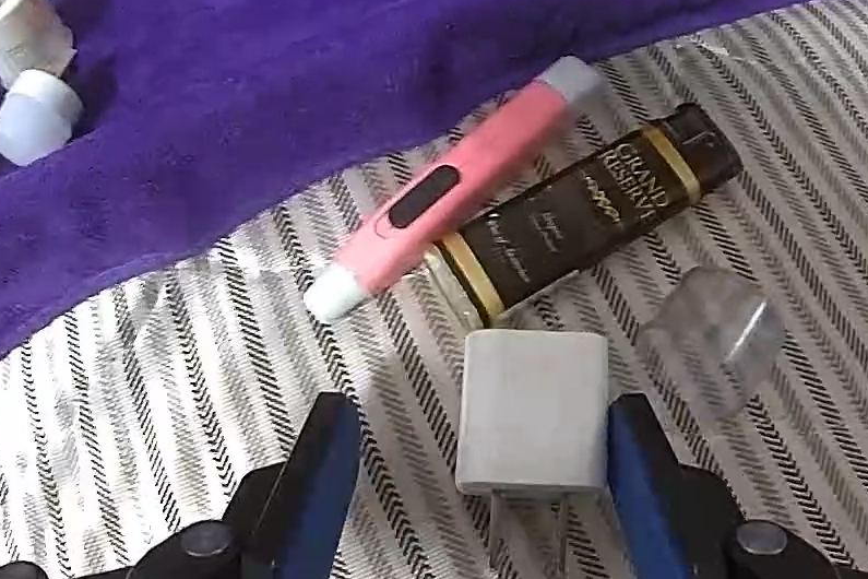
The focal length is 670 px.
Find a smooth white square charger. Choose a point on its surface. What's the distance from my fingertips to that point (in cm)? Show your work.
Where the fingertips would meet: pixel (478, 413), depth ≈ 13.1 cm
Smooth white square charger: pixel (531, 427), depth ≈ 11.7 cm
Ahead = object depth - fingertip depth = 11.7 - 13.1 = -1.4 cm
Right of the fingertips ≈ 0.9 cm
Down from the fingertips ≈ -0.1 cm
Straight-line distance = √(ahead² + right² + down²) = √((-1.4)² + 0.9² + (-0.1)²) = 1.7 cm
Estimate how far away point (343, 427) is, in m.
0.109
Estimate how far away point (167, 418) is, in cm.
13.7
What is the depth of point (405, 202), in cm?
14.3
